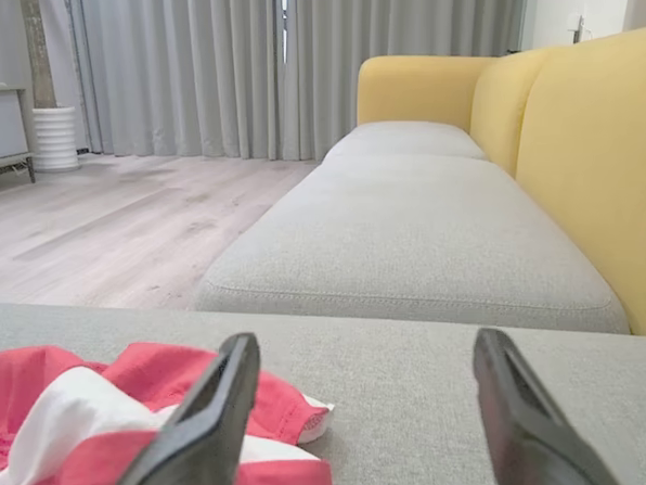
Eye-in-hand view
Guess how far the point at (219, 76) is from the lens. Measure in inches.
150.4 inches
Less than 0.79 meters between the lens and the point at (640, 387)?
yep
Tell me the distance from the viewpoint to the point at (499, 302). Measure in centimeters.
63.2 centimeters
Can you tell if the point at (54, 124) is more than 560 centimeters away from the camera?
nope
